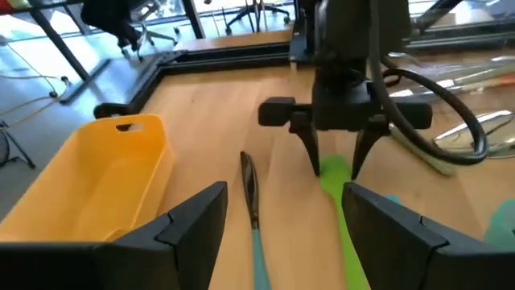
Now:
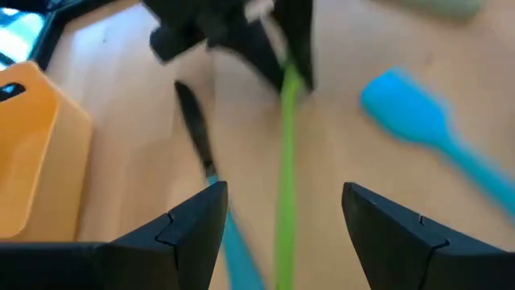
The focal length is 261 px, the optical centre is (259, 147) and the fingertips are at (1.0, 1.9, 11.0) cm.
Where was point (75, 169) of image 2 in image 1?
[159, 194]
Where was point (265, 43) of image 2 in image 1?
[313, 142]
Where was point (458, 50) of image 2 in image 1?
[437, 195]
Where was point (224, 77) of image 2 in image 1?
[279, 158]
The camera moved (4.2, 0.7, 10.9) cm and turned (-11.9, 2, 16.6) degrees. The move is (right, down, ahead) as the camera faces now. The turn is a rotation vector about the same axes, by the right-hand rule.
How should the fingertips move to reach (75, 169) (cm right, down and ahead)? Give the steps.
Same point in image 1: (159, 194)
Lens distortion: small
Without the rotation = (159, 194) rotated by (11.9, -2, -16.6) degrees = (161, 168)
Shift in x = 161 − 75 = 86 px
Pixels from centre = 161 − 259 = -98 px
Depth = (focal length × move right − pixels from centre × move ahead) ÷ shift = (261 × 4.2 − (-98) × 10.9) ÷ 86 = (1096.2 − (-1068.2)) ÷ 86 = 2164.4 ÷ 86 = 25.2 cm
Right of the camera ≈ -18.1 cm
Down from the camera ≈ 2.1 cm
From the fingertips = (right, down, depth) − fingertips = (-18.1, 2.1, 25.2) − (1.0, 1.9, 11.0) = (-19.1, 0.2, 14.2) cm
Between the fingers? no
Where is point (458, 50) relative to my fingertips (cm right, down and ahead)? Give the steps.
Same point in image 1: (437, 195)
Lens distortion: small
Without the rotation = (437, 195) rotated by (11.9, -2, -16.6) degrees = (423, 90)
Shift in y = 90 − 50 = 40 px
Pixels from centre = 90 − 147 = -57 px
Depth = (focal length × move down − pixels from centre × move ahead) ÷ shift = (261 × 0.7 − (-57) × 10.9) ÷ 40 = (182.7 − (-621.3)) ÷ 40 = 804 ÷ 40 = 20.1 cm
Right of the camera ≈ 15.5 cm
Down from the camera ≈ -7.6 cm
From the fingertips = (right, down, depth) − fingertips = (15.5, -7.6, 20.1) − (1.0, 1.9, 11.0) = (14.5, -9.5, 9.1) cm
Between the fingers? no
